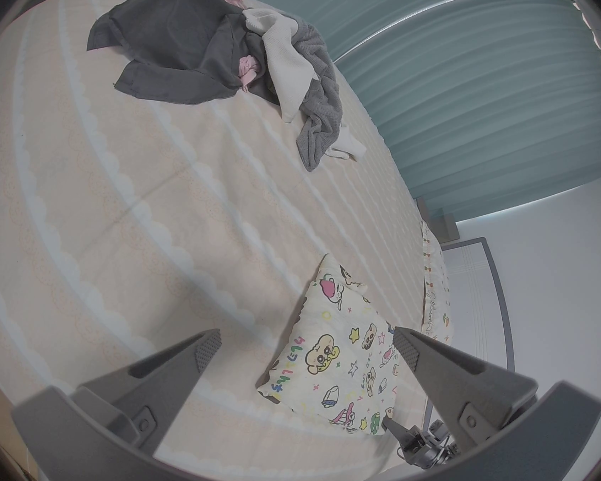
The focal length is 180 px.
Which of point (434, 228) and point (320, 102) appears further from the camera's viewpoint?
point (434, 228)

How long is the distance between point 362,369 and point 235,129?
386 millimetres

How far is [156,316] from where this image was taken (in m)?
0.119

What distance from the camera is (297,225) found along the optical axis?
10.32 inches

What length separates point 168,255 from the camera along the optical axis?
0.139 meters

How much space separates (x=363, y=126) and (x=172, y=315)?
921 mm

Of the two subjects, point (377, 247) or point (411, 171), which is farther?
point (411, 171)

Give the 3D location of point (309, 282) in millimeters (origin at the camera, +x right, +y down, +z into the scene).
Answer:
(13, 58, 250)

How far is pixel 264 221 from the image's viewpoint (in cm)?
22.5

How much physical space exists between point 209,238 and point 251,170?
0.358 ft

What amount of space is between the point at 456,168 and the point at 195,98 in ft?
5.512

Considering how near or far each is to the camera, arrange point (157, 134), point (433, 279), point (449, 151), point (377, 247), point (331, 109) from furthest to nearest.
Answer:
1. point (449, 151)
2. point (433, 279)
3. point (377, 247)
4. point (331, 109)
5. point (157, 134)

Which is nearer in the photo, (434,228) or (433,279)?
(433,279)

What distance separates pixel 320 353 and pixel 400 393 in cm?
47.8

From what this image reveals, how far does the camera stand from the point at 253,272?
0.196 metres

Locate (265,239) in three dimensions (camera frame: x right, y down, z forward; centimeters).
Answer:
(-4.2, -0.1, 21.9)

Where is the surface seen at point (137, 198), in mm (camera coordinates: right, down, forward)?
(-142, -36, 127)

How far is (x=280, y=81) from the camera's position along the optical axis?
0.803ft

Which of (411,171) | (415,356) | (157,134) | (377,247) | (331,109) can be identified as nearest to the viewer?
(415,356)

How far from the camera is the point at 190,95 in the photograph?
171 mm

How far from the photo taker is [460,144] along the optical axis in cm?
96.8

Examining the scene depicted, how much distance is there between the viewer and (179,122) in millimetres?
166

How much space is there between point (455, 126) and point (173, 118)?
1580 millimetres
